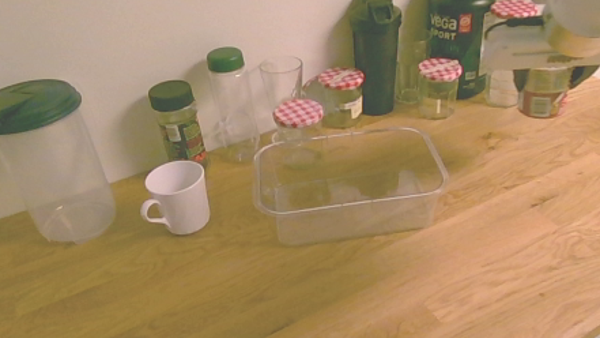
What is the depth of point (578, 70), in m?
0.75
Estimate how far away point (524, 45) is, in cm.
65.2
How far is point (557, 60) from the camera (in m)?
0.69
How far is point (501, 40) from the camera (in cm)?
65.2
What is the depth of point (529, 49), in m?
0.67
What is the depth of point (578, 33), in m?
0.58
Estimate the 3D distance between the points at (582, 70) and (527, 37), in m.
0.14
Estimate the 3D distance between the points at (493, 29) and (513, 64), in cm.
7.5
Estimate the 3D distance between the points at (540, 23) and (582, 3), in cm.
8.9
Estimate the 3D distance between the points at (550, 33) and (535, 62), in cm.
7.1
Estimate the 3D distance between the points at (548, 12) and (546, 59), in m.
0.08
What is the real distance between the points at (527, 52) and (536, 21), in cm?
5.3
